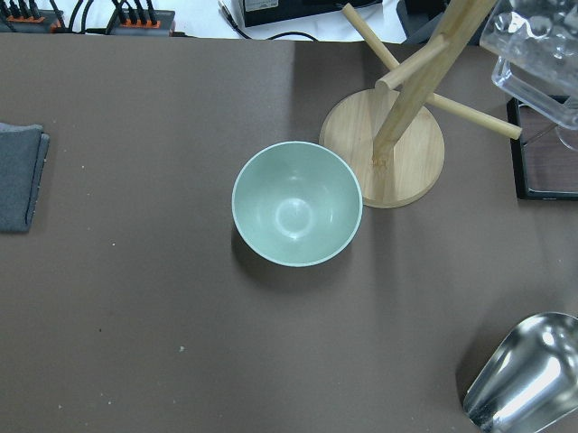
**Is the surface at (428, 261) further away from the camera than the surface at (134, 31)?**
No.

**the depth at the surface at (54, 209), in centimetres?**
Somewhere near 47.5 cm.

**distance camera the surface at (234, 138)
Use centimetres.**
Around 50.5 cm.

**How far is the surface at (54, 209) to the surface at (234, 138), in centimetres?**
Around 22.1 cm.

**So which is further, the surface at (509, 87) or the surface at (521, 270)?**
Looks like the surface at (521, 270).

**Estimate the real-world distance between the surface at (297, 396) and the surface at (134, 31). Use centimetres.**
Around 54.9 cm, point to point.

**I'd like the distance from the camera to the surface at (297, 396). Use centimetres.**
The surface at (297, 396) sits about 43.6 cm away.

